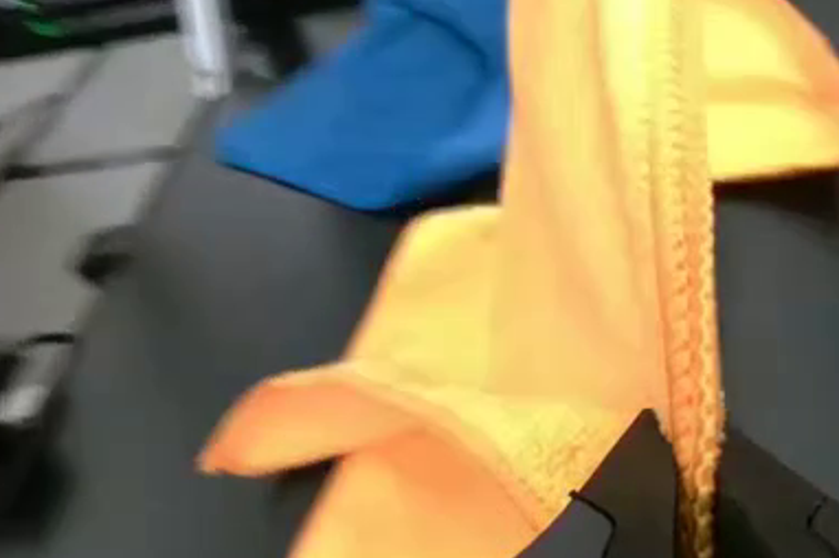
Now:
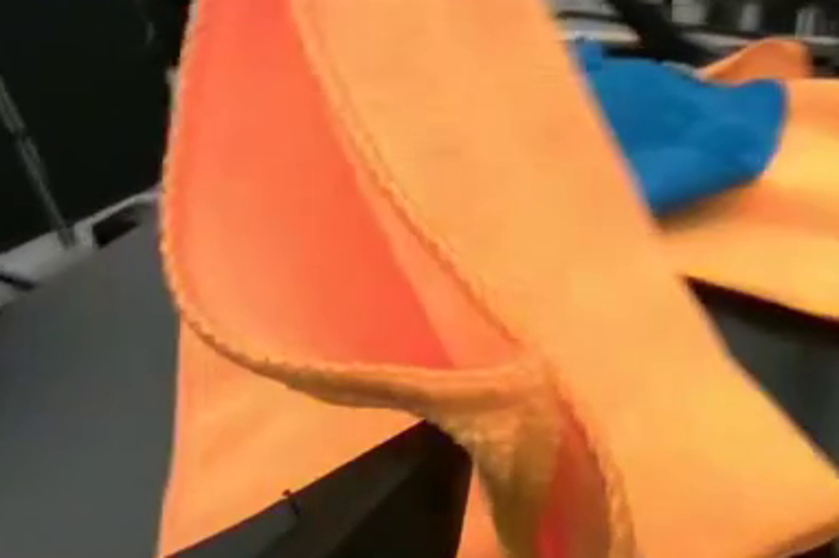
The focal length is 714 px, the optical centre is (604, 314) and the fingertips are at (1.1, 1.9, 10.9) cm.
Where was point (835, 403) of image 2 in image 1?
[740, 259]
